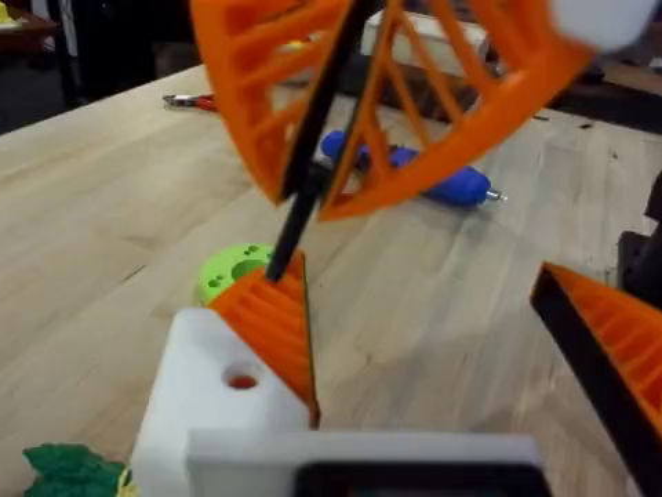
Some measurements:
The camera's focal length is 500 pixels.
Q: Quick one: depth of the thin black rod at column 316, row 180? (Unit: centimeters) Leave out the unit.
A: 13.0
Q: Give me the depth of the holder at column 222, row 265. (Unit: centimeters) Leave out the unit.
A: 41.4
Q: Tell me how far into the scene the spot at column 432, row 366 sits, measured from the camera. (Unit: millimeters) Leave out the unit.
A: 382
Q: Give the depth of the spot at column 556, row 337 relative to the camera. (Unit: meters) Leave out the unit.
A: 0.186
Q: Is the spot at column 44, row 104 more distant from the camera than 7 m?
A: nope
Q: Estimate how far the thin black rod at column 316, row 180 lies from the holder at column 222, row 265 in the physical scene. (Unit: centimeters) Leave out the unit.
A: 29.9
